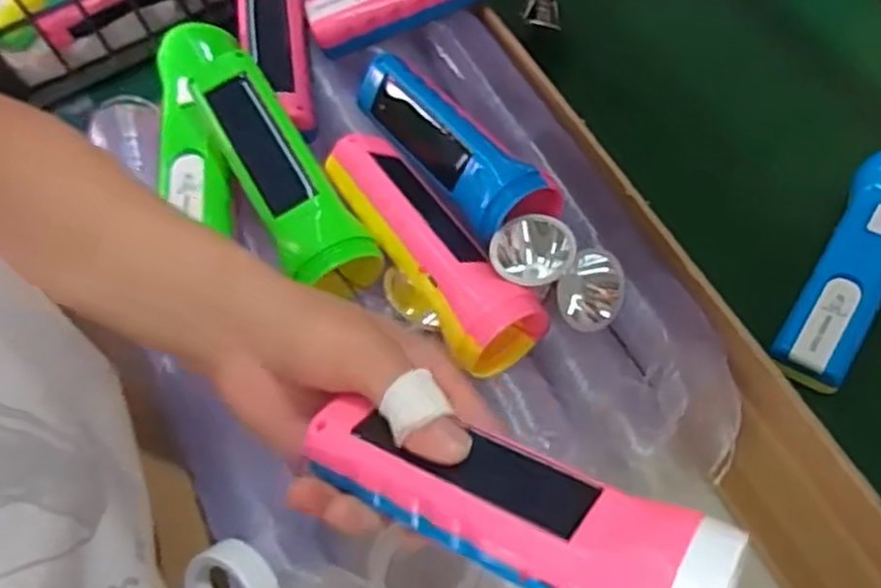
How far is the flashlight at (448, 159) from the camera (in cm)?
45.7
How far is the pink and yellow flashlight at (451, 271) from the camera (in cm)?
43.3
